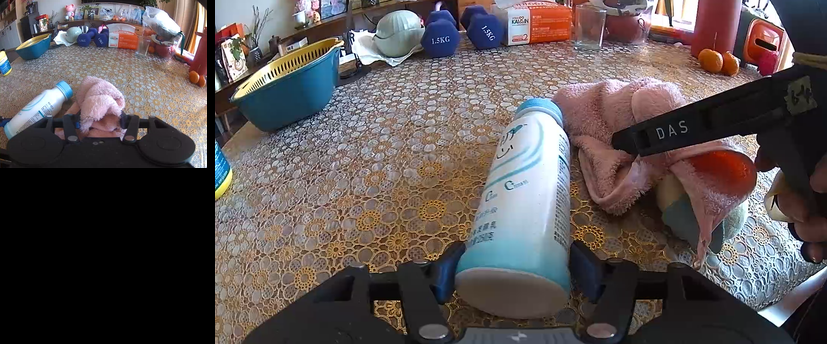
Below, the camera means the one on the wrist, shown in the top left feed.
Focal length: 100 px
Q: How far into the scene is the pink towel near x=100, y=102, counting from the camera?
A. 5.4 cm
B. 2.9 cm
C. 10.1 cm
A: C
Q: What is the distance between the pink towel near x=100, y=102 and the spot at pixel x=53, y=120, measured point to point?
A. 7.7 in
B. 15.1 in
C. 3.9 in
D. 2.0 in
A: D
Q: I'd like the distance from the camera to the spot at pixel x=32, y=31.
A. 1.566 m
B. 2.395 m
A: A
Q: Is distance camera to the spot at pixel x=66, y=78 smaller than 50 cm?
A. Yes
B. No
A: A
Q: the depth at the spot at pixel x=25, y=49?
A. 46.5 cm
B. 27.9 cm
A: B
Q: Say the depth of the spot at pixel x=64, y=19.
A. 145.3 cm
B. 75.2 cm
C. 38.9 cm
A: A
